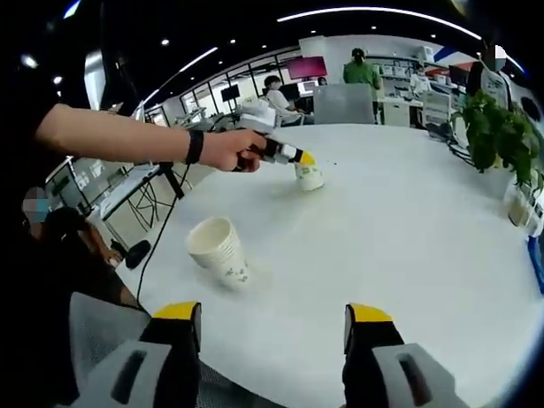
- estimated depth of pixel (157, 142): 23.1 centimeters
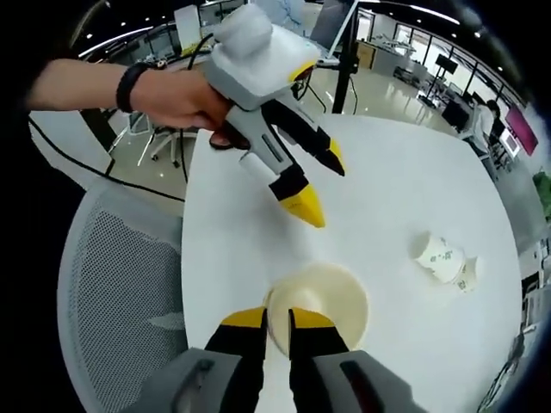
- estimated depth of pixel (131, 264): 18.9 centimeters
